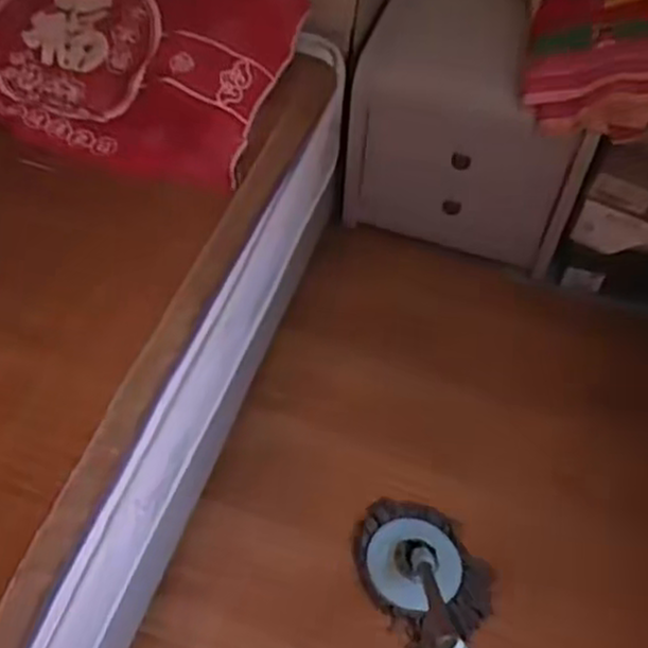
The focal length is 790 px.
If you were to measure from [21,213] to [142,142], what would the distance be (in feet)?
0.727

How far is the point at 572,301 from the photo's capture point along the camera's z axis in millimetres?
1621

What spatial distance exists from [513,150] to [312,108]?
40.2 cm

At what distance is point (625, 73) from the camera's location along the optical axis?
4.211ft

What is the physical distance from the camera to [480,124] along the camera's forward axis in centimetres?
148.0

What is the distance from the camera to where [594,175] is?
145.8 centimetres

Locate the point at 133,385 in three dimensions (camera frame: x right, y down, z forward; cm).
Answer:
(-23.7, 7.6, 97.1)

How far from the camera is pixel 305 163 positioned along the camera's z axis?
1.349 meters

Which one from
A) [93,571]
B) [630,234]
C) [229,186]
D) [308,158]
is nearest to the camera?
[93,571]

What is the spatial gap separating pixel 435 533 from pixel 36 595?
2.271 ft

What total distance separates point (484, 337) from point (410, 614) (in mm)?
602

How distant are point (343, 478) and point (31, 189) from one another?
0.791 meters

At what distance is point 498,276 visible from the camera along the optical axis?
5.376 ft

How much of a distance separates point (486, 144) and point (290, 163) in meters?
0.449

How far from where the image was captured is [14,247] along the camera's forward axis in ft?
3.655

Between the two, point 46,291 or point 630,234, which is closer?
point 46,291

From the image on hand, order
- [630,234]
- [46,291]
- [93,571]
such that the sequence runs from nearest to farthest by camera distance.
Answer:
1. [93,571]
2. [46,291]
3. [630,234]

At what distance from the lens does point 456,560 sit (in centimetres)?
128.6

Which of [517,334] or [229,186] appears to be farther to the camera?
[517,334]

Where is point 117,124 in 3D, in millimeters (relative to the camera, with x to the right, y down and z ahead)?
(-335, -323, 1269)

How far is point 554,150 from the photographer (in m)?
1.427

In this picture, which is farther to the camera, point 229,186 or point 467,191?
point 467,191

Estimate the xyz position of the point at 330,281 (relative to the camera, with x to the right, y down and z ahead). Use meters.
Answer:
(0.012, -0.083, 1.545)
